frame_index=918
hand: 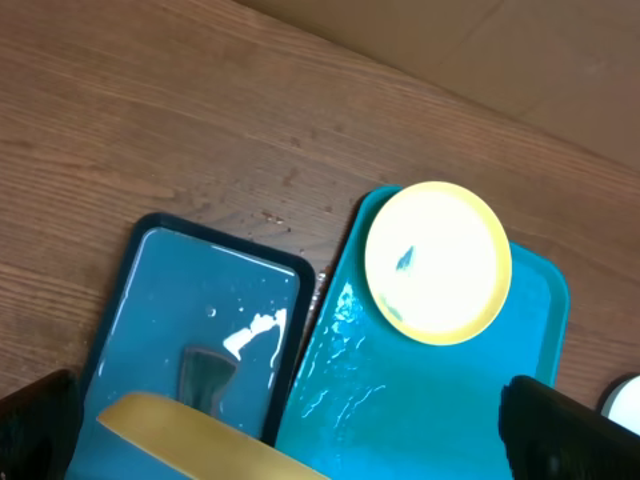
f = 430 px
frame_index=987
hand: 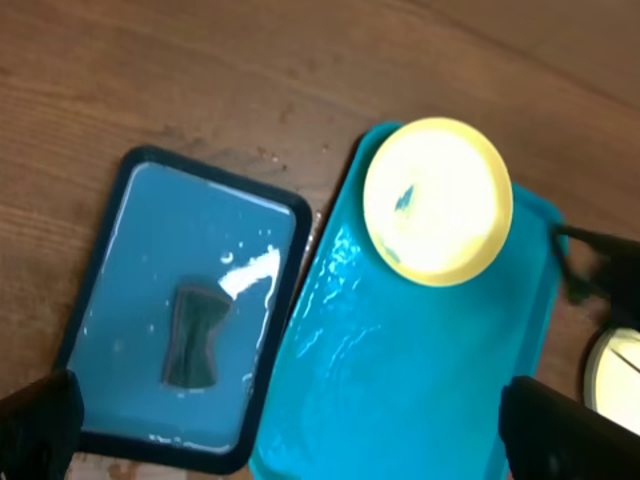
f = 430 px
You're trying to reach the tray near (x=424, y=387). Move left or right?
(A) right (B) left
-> A
